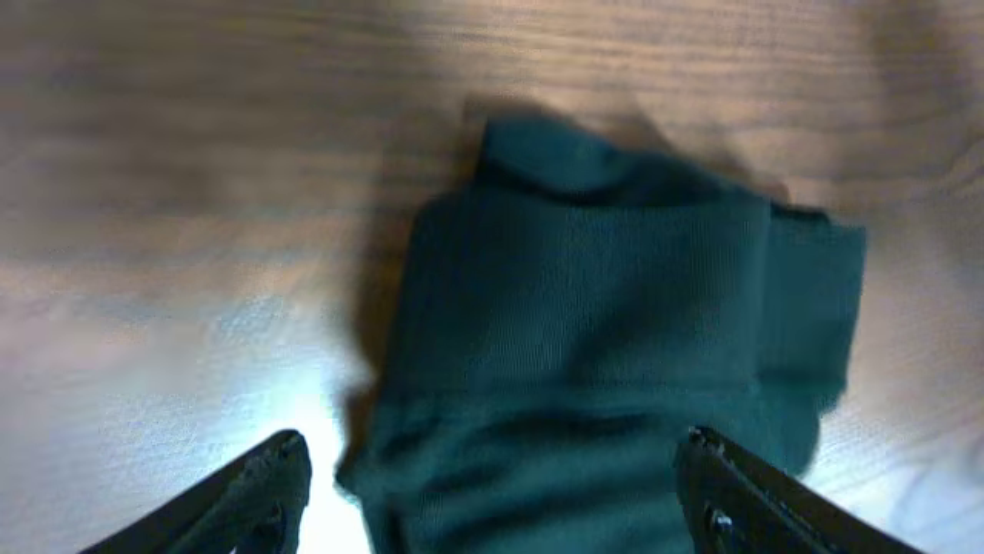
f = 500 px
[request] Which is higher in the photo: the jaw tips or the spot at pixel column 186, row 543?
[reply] The jaw tips
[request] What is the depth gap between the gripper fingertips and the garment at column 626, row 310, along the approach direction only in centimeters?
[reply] 8.0 cm
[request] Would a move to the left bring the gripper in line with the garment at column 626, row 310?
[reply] No
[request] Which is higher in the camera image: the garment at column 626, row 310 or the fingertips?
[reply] The garment at column 626, row 310
